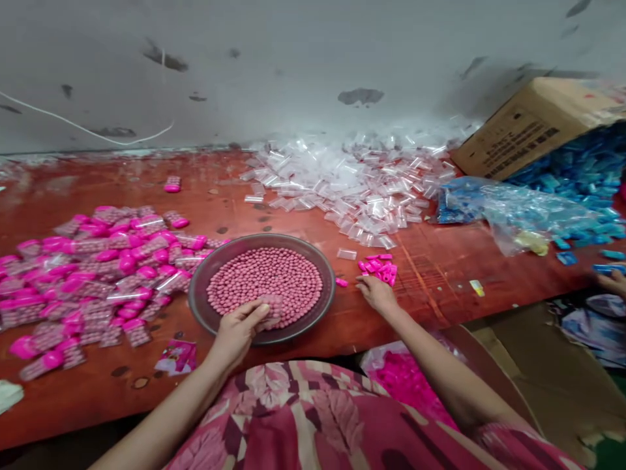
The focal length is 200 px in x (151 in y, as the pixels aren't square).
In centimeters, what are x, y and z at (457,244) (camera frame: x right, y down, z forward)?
(47.9, 4.4, 65.5)

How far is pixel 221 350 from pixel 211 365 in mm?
23

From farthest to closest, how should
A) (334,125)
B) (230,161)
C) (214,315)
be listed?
(334,125) → (230,161) → (214,315)

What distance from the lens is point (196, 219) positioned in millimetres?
612

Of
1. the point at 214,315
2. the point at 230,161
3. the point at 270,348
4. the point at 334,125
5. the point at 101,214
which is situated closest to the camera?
the point at 214,315

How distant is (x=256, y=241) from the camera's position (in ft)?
1.721

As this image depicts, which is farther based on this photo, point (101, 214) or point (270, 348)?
point (101, 214)

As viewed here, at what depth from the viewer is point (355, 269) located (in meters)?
0.578

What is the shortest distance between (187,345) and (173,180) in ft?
1.956

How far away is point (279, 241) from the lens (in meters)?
0.521

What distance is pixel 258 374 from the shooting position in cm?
30.4

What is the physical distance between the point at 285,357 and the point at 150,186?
747mm

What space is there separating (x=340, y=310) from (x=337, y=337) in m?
0.080

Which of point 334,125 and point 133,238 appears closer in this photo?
point 133,238

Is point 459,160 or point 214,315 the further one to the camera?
point 459,160

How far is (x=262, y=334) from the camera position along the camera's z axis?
0.445 meters

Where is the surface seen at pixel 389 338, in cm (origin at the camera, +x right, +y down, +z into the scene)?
(19.5, 35.1, 51.1)

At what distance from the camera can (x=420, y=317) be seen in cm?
54.6

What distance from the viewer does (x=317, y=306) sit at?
0.460 m

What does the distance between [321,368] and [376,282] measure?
23.1 centimetres

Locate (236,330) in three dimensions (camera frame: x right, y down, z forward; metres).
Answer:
(-0.111, 0.186, 0.305)

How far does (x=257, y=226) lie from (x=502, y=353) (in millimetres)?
1259

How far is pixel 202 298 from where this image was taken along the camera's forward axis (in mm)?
439
